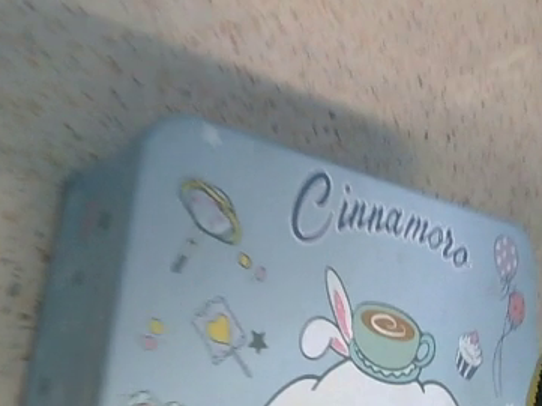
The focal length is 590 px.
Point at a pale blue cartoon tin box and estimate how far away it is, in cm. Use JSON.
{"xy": [287, 339], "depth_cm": 16.1}
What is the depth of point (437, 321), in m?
0.196
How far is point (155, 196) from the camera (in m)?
0.147
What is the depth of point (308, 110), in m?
0.286
